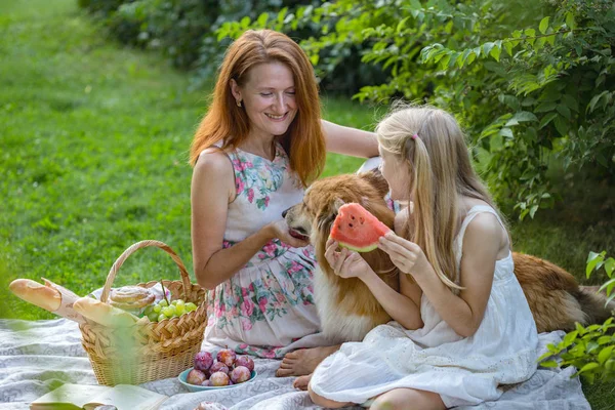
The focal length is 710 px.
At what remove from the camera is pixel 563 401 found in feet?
10.4

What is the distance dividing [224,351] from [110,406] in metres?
0.81

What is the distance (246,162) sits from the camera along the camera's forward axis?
392 centimetres

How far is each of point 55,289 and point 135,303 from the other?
0.39 metres

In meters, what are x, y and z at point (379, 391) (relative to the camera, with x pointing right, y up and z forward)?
(0.31, -0.79, 3.02)

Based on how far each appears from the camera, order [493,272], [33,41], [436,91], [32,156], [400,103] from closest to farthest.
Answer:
[493,272] → [400,103] → [436,91] → [32,156] → [33,41]

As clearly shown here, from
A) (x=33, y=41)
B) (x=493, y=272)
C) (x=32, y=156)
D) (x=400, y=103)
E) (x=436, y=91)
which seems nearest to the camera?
(x=493, y=272)

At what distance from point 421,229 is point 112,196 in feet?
15.7

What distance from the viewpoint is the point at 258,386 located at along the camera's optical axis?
3.49 meters

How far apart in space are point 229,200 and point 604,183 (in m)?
3.21

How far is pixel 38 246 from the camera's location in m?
5.93

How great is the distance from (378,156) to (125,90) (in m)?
8.04

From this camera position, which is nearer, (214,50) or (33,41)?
(214,50)

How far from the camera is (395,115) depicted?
10.6 feet

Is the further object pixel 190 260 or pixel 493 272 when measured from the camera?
pixel 190 260

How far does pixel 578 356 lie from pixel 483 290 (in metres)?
0.63

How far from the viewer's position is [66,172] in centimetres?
785

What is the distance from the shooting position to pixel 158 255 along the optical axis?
18.8ft

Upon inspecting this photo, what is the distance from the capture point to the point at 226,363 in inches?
142

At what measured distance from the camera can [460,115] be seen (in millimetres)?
4613

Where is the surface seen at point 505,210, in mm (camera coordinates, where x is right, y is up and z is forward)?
(1506, -43, 5371)

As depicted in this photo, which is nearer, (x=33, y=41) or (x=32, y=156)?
(x=32, y=156)

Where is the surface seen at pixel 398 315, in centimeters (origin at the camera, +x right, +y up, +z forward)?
(42, -51, 329)
